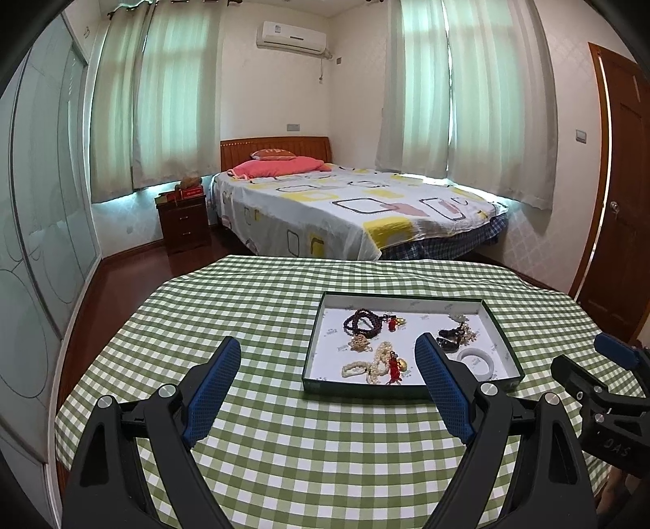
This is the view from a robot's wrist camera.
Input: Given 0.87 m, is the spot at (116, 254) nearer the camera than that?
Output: Nope
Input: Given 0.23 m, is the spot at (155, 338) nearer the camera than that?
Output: Nope
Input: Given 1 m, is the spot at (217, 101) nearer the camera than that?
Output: Nope
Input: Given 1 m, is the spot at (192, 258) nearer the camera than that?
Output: Nope
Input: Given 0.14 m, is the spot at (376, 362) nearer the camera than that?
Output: Nope
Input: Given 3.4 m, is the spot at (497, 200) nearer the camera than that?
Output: Yep
